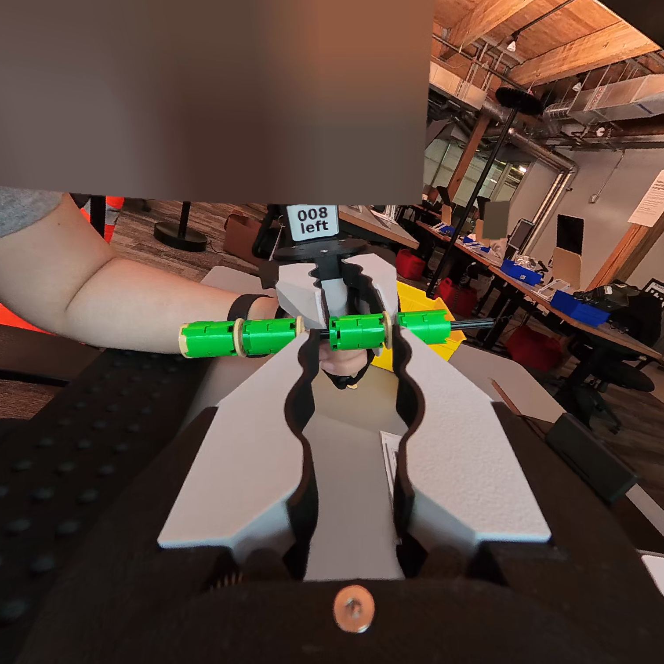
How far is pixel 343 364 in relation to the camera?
0.931ft

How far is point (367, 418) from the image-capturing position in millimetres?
443

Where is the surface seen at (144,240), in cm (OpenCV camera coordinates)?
(-131.0, -62.5, 271.0)

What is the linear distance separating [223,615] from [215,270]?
2.331 feet

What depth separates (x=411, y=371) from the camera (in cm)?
10.4

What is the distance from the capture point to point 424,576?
0.05 meters

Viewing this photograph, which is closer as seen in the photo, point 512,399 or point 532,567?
point 532,567

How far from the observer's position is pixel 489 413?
0.09 metres

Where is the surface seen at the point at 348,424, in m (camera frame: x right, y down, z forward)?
(0.022, 0.114, 0.417)

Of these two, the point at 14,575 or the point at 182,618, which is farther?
the point at 14,575

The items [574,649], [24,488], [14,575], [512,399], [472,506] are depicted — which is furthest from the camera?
[512,399]

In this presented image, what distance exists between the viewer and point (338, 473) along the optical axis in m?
0.34

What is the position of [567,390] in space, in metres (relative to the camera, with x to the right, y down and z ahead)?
(1.591, 0.398, 2.222)

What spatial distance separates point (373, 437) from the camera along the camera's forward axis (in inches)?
16.17

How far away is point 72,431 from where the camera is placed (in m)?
0.27

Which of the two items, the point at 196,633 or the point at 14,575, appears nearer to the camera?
the point at 196,633

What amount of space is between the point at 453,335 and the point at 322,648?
56.0 cm

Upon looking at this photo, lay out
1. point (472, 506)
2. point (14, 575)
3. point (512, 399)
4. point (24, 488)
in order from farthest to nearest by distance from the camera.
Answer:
1. point (512, 399)
2. point (24, 488)
3. point (14, 575)
4. point (472, 506)

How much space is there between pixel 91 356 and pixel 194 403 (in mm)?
224

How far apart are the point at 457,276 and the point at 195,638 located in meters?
4.42

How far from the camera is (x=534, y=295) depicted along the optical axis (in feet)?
7.79

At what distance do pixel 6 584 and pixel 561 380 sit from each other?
3.75 m

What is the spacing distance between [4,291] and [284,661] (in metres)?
0.41
